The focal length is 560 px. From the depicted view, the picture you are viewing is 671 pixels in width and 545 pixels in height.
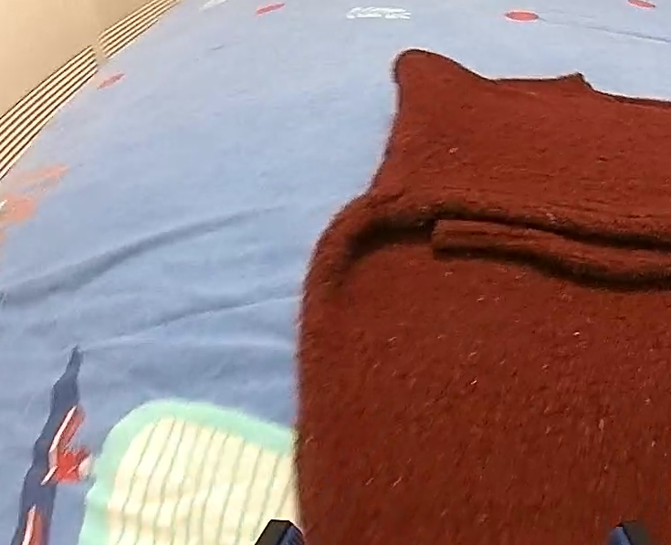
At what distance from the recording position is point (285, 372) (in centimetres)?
26.9

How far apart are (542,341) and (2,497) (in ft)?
0.97

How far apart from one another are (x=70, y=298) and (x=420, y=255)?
0.24m

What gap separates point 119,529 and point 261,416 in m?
0.09

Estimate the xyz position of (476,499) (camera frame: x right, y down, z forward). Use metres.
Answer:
(0.050, 0.083, 0.191)

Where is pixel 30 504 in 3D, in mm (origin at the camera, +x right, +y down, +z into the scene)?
(-168, 109, 252)

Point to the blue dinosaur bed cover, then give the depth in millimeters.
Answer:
(156,151), 503 millimeters

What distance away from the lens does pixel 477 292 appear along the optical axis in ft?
0.87

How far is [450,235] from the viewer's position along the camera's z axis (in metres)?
0.29

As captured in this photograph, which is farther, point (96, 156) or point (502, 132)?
point (96, 156)

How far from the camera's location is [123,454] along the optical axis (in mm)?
260

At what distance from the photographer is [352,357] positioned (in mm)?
247

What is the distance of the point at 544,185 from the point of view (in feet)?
1.01

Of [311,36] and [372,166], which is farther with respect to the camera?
[311,36]

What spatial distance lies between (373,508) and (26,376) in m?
0.25

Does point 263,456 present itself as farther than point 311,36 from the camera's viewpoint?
No

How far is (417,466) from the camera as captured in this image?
0.674 feet

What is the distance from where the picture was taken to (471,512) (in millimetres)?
188
